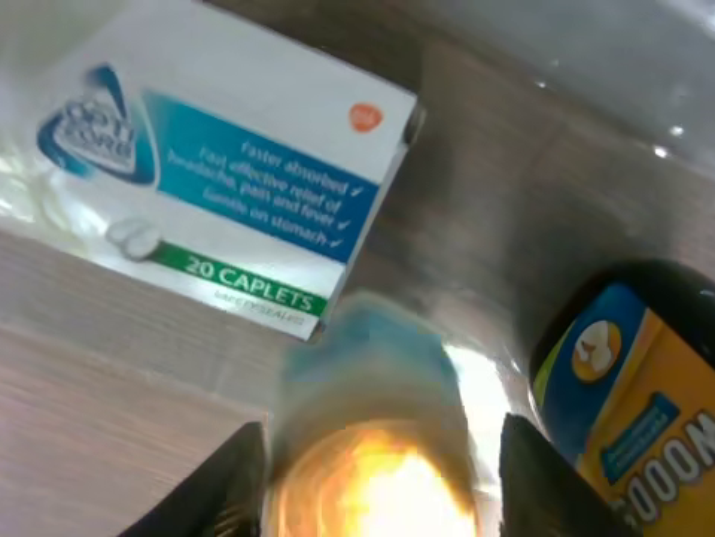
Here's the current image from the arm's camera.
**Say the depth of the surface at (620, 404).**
9.0 cm

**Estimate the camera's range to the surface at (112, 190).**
7.9 cm

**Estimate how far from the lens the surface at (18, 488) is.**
15.9 cm

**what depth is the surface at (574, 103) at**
10.9 cm

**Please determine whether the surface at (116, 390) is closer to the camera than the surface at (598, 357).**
no

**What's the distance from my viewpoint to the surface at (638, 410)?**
8.7 cm

